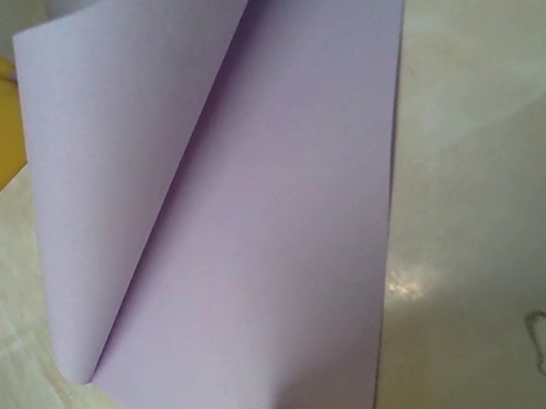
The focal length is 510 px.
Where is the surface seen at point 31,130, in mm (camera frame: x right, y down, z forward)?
(-43, -13, 90)

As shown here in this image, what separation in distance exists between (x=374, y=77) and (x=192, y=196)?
0.045 meters

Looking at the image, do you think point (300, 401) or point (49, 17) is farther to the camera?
point (49, 17)

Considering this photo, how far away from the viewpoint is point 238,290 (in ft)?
0.296

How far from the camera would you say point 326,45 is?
0.066 m

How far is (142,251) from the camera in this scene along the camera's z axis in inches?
4.16

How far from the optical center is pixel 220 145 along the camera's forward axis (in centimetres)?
8.6

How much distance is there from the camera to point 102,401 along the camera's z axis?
15.6 centimetres

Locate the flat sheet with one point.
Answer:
[274,245]

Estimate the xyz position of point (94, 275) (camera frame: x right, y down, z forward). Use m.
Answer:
(-0.037, 0.015, 0.103)

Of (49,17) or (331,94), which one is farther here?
(49,17)

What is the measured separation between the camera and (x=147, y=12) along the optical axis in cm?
7.3

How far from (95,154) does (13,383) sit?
221mm

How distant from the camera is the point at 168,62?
0.076 meters

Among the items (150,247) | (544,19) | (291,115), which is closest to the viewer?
(544,19)

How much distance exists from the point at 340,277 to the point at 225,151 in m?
0.029

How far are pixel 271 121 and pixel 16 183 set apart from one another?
0.130 meters

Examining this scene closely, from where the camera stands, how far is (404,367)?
6.7 cm
